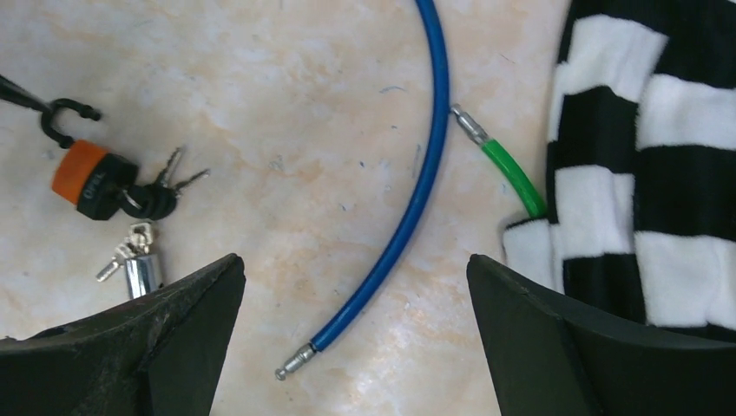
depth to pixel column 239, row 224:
272 millimetres
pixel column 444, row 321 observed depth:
268 millimetres
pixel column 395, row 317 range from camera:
269 millimetres
